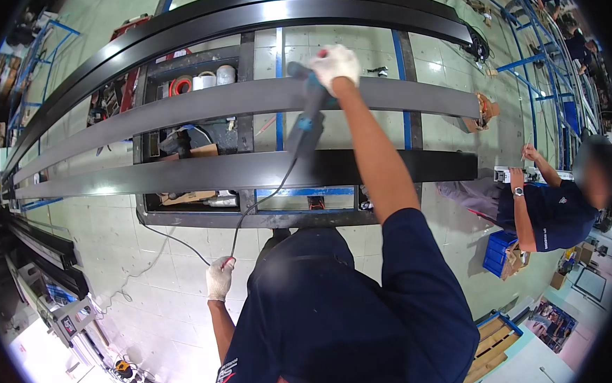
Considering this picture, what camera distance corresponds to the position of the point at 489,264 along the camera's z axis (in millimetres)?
1544

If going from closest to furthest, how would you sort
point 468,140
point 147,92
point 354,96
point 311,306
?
1. point 311,306
2. point 354,96
3. point 147,92
4. point 468,140

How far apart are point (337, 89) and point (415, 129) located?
0.41m

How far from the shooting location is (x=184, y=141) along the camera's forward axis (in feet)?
2.32

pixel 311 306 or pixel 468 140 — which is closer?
pixel 311 306

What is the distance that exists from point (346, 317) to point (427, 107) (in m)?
0.73

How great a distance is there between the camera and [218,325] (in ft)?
1.51

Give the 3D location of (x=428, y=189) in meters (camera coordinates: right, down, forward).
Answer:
(0.942, -0.014, 1.465)

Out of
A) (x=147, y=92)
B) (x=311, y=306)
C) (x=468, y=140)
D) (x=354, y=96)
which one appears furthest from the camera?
(x=468, y=140)

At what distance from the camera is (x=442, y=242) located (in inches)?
61.21

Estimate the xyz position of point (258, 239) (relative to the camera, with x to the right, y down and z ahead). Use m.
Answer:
(-0.336, 0.348, 1.493)

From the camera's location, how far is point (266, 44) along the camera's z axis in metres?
1.26

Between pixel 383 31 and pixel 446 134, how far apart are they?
3.154 feet

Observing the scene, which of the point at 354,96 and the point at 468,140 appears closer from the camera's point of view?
the point at 354,96

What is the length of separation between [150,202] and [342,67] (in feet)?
2.69

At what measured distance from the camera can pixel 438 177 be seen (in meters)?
0.61

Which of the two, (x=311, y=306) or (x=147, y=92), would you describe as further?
(x=147, y=92)

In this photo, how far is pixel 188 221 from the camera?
0.68 metres

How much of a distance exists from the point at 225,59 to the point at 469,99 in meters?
0.93

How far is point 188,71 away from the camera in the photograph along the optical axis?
2.059 feet

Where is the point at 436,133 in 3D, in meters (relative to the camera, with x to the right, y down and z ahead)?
(1.038, -0.451, 1.431)

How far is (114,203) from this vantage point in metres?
1.35

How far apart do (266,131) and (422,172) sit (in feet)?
3.42
